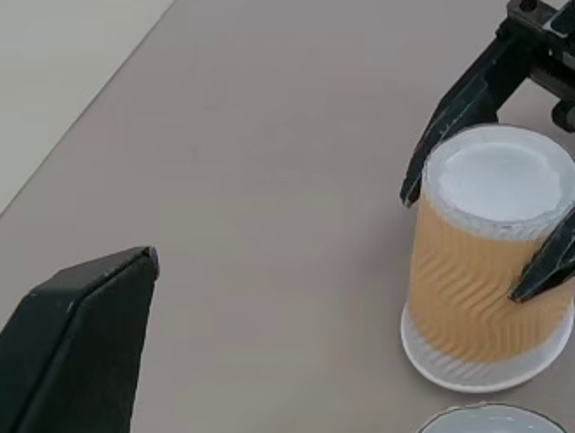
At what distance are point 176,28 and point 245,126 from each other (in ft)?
0.40

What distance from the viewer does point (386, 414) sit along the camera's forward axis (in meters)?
0.27

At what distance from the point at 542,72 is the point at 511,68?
12mm

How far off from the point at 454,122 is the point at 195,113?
184mm

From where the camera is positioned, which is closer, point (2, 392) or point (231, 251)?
point (2, 392)

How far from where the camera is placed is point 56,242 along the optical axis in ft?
1.14

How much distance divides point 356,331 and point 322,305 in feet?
0.07

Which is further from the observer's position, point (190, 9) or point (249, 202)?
point (190, 9)

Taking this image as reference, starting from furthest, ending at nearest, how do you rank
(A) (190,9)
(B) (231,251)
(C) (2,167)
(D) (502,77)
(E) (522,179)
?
(A) (190,9) → (C) (2,167) → (B) (231,251) → (D) (502,77) → (E) (522,179)

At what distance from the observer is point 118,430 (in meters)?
0.09

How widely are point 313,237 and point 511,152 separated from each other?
125mm

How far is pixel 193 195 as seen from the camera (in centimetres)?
36.3

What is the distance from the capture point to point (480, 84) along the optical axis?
26.9 cm

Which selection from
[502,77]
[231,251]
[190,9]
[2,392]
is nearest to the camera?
[2,392]

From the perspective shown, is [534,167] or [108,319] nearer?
[108,319]

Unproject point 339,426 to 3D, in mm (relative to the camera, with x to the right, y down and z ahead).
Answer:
(20, 82, 265)

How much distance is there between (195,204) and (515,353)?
17.7cm

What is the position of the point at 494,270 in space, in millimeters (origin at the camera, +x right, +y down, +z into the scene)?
(70, 18, 228)

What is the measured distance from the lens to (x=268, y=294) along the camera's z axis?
0.31 metres

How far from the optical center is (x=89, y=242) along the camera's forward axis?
34.5 cm

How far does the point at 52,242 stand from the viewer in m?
0.35

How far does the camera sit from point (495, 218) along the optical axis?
219 millimetres

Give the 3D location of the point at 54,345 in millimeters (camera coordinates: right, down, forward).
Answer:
(-23, 13, 70)
